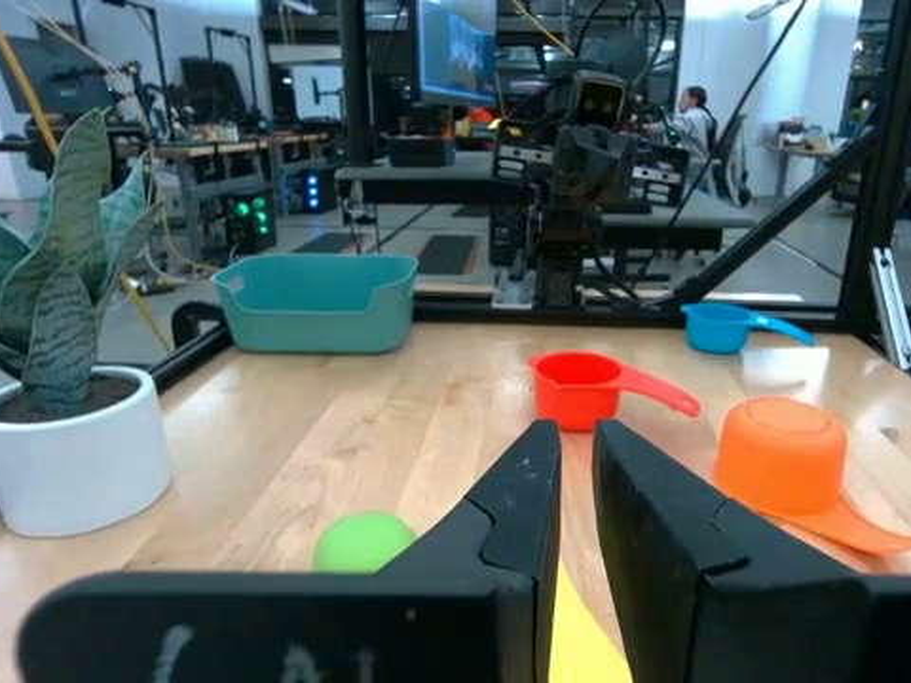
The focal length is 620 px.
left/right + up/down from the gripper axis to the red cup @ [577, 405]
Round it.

0.03 m right, 0.16 m down

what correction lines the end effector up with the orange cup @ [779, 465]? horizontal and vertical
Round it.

0.15 m right, 0.14 m down

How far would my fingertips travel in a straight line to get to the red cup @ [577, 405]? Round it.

0.38 m

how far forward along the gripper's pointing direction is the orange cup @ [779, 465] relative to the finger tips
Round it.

0.23 m

